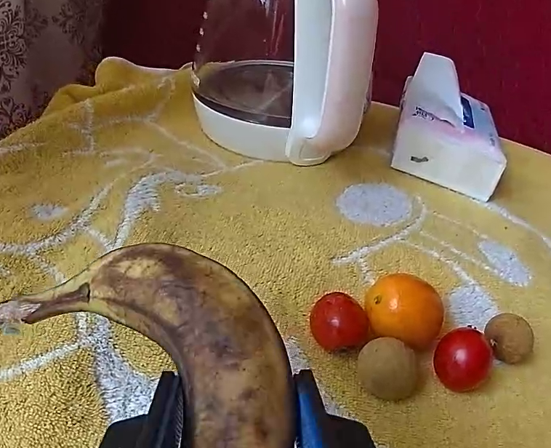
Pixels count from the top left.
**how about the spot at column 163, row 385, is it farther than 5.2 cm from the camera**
yes

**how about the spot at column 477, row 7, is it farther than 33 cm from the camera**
yes

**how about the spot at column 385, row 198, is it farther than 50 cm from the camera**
no

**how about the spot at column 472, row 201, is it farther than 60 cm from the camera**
no

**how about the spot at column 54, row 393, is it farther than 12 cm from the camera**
yes

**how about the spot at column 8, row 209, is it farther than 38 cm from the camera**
no

